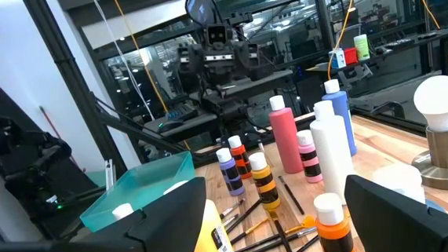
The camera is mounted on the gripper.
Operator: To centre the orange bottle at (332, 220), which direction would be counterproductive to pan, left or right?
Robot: Left.
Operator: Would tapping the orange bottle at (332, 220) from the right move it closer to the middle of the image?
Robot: Yes.
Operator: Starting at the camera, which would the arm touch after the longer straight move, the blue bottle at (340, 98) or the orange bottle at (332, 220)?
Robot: The blue bottle.
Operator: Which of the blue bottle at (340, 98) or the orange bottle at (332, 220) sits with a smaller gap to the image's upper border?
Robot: The blue bottle.
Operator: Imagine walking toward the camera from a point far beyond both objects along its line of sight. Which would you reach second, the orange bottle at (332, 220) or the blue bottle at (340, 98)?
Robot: The orange bottle.
